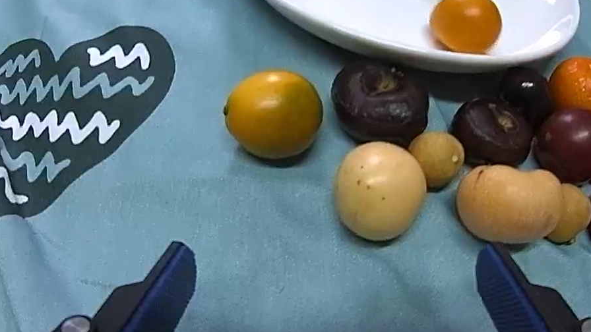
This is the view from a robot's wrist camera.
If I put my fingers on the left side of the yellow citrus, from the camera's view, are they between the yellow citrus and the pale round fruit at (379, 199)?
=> no
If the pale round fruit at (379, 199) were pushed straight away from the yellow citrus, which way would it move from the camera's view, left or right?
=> right
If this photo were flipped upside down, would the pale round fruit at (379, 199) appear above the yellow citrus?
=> yes
